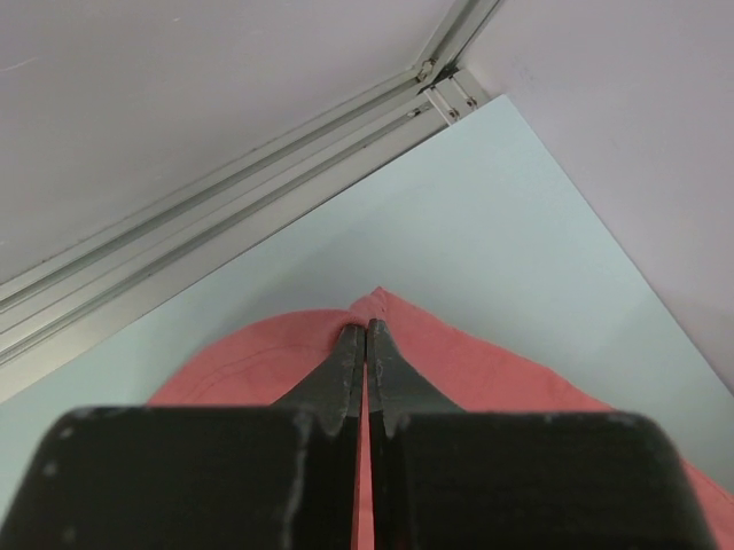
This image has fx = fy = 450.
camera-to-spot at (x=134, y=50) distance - 216 mm.
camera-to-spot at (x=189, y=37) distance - 233 mm.
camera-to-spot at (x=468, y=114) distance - 470 mm.
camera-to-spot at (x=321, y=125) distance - 428 mm.
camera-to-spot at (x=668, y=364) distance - 438 mm.
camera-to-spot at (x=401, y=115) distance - 450 mm.
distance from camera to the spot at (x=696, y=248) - 409 mm.
